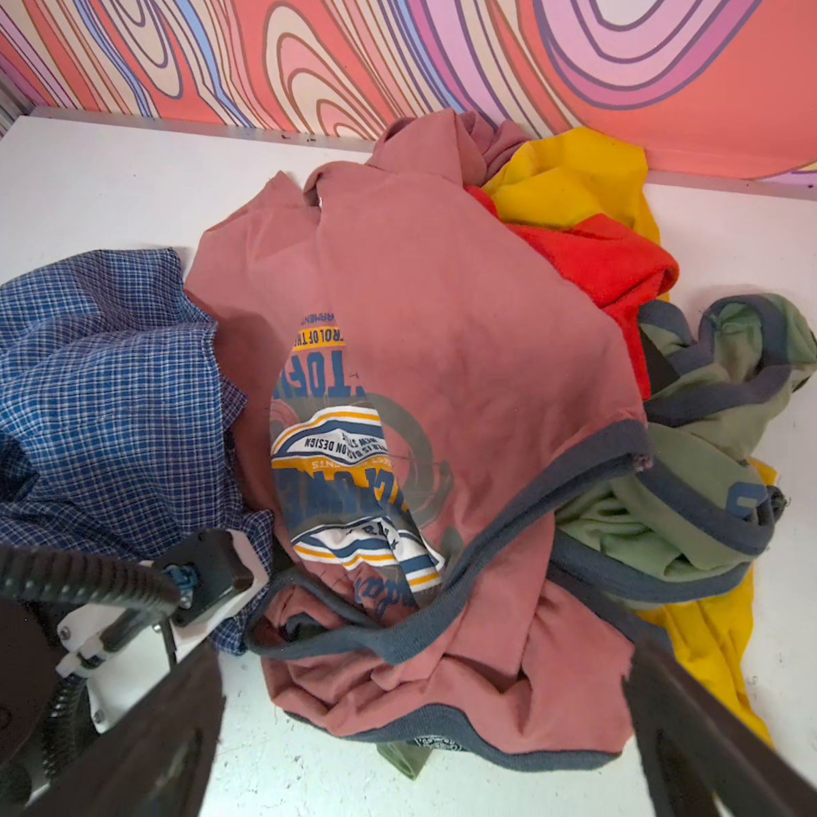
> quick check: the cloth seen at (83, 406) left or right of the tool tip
left
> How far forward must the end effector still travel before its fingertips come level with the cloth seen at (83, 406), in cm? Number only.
20.4
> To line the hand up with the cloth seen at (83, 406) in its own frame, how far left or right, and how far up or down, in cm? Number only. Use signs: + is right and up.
[-21.3, -4.5]
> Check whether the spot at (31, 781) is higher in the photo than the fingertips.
no
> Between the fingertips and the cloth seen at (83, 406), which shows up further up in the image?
the cloth seen at (83, 406)
